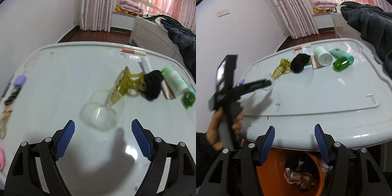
Q1. The dark wooden floor near (97, 35) or pixel (152, 98): which one is nearer the camera?
A1. pixel (152, 98)

Q2. Pixel (109, 119) vs the bench near (67, 78), which is nearer the lens?
A2. pixel (109, 119)

Q3. Compute the norm of the vector from pixel (37, 75) to the dark wooden floor near (97, 35). Give it in millimeters. Roughly is fine.
A3. 1502

Q4. How far does the camera sit from pixel (116, 45), in millimeters? Roughly is fine.
A4. 273

